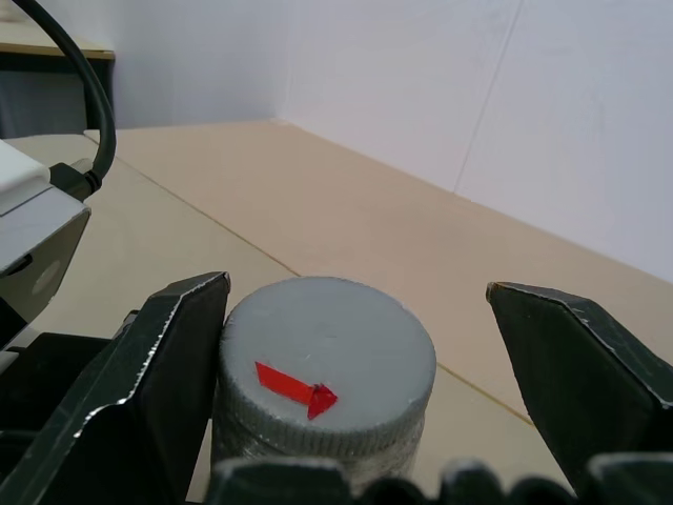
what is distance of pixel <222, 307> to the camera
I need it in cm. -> 8.8 centimetres
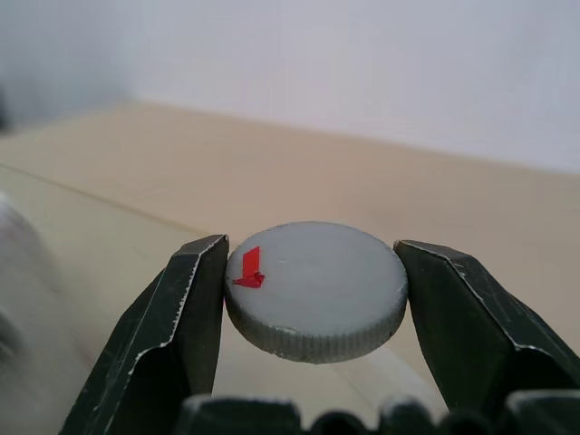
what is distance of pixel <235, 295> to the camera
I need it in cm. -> 8.4 centimetres
